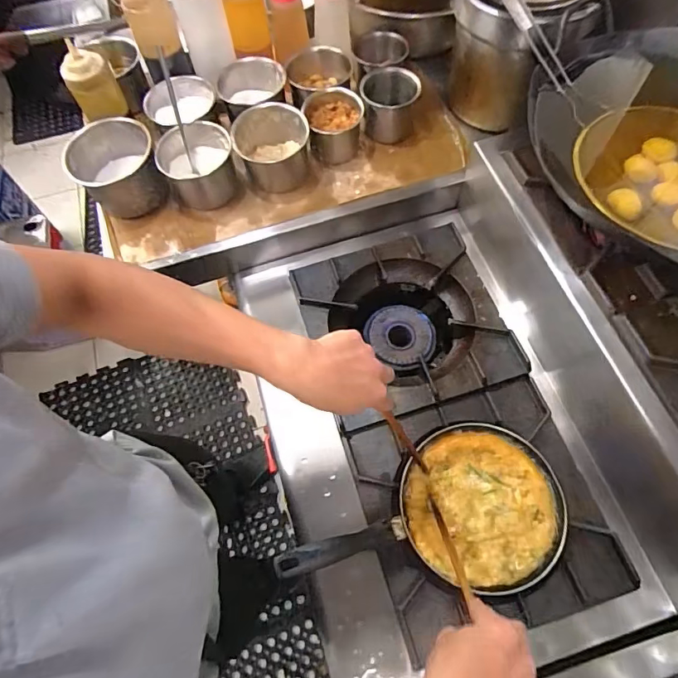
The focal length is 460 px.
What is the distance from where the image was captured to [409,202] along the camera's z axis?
80.1 centimetres

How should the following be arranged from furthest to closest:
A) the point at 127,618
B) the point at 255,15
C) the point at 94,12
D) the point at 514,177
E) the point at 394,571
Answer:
the point at 94,12 > the point at 255,15 > the point at 514,177 > the point at 394,571 > the point at 127,618

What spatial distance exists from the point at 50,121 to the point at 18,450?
2148mm

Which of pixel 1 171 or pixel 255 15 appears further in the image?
pixel 1 171

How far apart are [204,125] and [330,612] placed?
0.74m

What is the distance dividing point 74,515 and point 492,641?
31.9 centimetres

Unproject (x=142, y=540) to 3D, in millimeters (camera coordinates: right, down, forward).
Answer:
(-150, 153, 353)

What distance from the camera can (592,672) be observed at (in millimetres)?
557

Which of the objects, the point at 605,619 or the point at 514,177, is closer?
the point at 605,619

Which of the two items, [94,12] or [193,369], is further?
[193,369]

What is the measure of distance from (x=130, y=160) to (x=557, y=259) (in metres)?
0.70

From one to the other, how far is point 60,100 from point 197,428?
5.154 ft

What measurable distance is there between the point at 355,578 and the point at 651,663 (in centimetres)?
36.8

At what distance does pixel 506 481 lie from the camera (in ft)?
1.99

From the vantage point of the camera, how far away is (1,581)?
22.8 cm

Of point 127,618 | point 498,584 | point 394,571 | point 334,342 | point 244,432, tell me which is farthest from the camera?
point 244,432

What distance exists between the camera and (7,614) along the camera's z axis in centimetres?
22.4

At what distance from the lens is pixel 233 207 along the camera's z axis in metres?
0.78

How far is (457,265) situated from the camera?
0.77 m

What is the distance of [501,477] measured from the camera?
0.61 m

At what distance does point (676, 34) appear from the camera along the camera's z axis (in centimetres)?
64.8

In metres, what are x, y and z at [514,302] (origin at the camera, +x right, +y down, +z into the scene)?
(0.304, -0.063, 0.807)

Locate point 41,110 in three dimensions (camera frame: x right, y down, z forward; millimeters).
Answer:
(-1241, -951, 1936)
